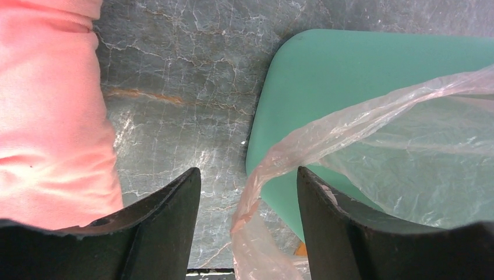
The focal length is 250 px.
Question: Estimate the camera's range to the bag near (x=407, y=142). Give it in cm. Leave out the unit.
Answer: 13

Question: Checking alignment with the bag: does the arm go left or right?
Answer: right

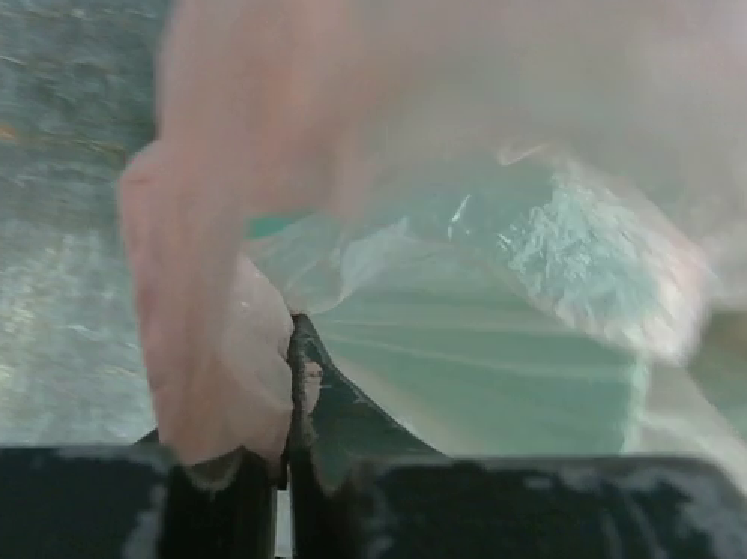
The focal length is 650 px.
Question: Estimate the camera's range to the trash bag near (x=564, y=86). Give it in cm. Leave out the unit.
Answer: 24

Question: Checking alignment with the trash bag near (x=564, y=86): does the arm go left or right?
Answer: right

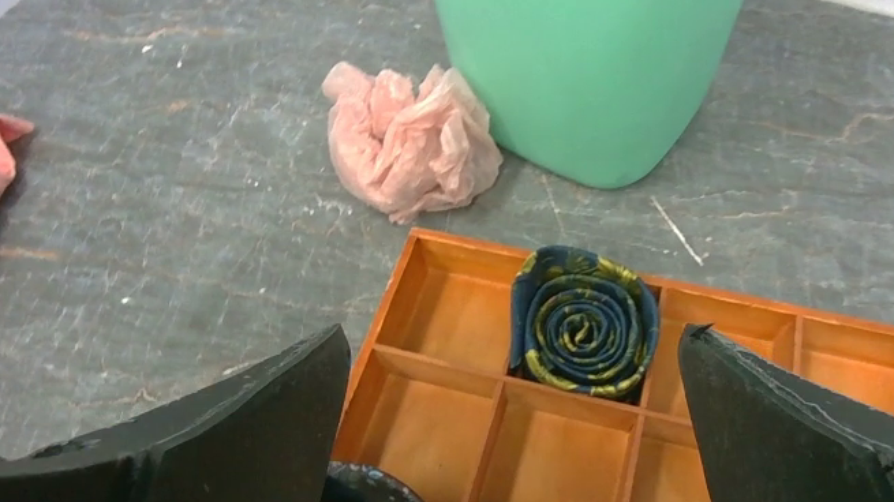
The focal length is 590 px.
Question: Estimate the camera's range to the trash bag near (x=414, y=153). Give it in cm. Leave out the unit.
Answer: 41

Question: Checking alignment with the trash bin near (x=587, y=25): does the arm go left or right?
Answer: right

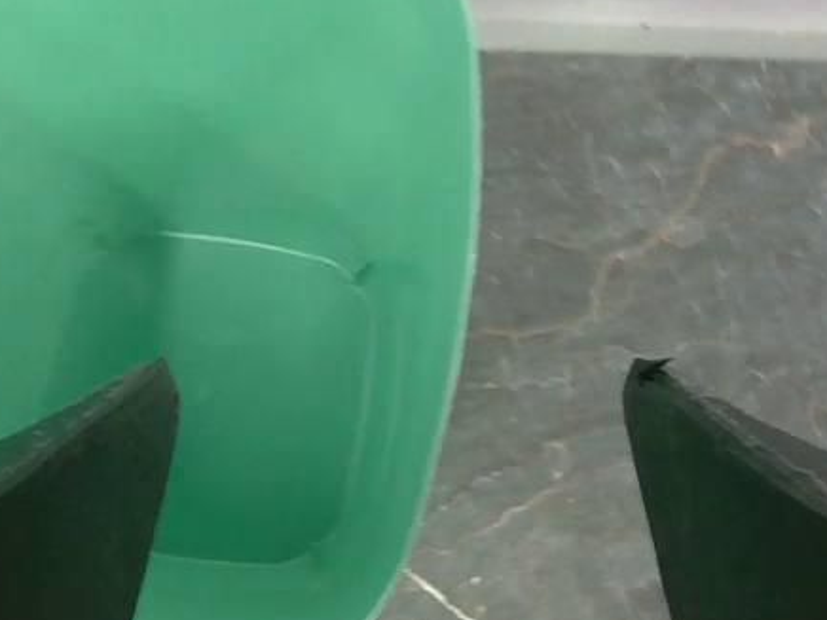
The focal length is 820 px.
Question: Estimate the camera's range to the trash bin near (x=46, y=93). Give it in cm. Leave out the unit.
Answer: 31

Question: Checking alignment with the trash bin: does the arm go left or right?
Answer: left

